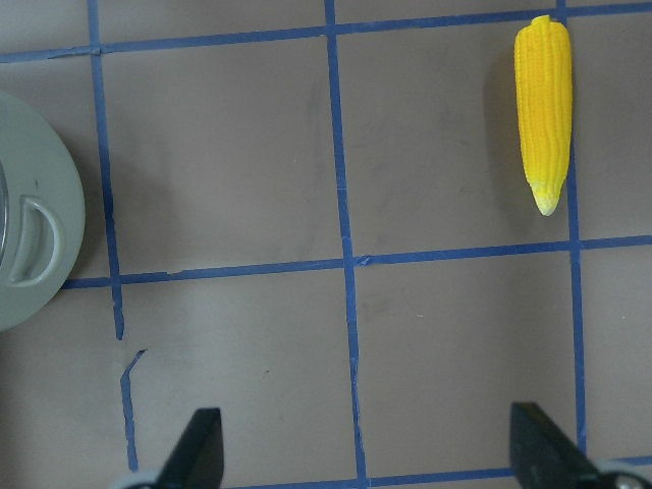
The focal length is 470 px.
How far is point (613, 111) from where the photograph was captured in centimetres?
48.6

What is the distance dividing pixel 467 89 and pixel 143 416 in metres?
0.484

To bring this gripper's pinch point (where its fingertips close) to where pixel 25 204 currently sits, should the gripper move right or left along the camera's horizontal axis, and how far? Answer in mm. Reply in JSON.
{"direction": "left", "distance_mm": 248}

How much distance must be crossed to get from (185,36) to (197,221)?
188 millimetres

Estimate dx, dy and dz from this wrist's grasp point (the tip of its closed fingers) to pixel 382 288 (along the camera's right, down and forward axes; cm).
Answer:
(4.6, -1.3, 33.7)

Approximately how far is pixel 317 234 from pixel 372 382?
6.62 inches

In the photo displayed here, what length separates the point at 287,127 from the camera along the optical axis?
0.485m

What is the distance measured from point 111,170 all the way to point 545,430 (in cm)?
47.6

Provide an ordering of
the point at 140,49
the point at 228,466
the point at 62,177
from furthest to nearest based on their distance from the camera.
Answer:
the point at 228,466
the point at 140,49
the point at 62,177

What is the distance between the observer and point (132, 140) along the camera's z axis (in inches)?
19.12

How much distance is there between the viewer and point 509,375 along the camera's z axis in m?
0.505

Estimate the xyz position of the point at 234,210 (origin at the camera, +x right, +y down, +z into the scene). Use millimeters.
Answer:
(-96, -37, 491)

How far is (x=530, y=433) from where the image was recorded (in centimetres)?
13.1

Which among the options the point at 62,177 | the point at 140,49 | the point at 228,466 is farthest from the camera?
the point at 228,466

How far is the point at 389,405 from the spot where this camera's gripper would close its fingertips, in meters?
0.368

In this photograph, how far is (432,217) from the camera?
0.493m

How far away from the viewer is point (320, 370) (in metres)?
0.504

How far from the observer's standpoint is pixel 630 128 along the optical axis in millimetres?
487

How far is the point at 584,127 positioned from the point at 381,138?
21.0 cm

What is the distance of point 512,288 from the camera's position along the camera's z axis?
49.8 cm

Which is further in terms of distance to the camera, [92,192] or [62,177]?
[92,192]

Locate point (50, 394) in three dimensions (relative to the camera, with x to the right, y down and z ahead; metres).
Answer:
(-0.296, 0.159, 0.505)

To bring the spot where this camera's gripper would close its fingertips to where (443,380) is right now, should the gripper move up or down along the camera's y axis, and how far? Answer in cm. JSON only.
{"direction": "down", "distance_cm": 8.5}

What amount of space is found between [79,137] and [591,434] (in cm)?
62.6

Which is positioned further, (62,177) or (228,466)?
(228,466)

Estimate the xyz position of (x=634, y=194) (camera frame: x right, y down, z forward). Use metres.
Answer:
(0.320, -0.055, 0.492)
